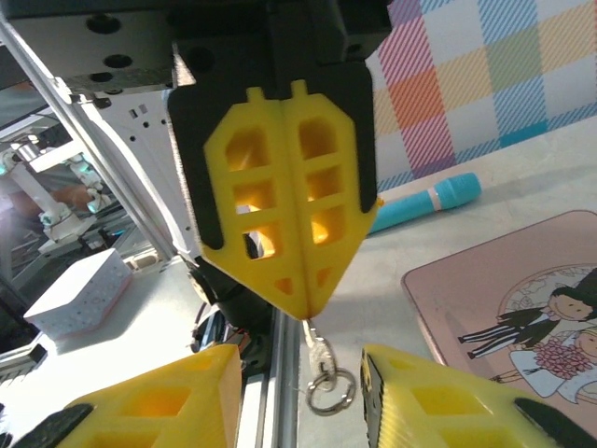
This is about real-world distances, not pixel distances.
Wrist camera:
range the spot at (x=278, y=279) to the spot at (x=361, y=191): 33 millimetres
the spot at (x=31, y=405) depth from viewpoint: 583 millimetres
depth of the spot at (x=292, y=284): 101 millimetres
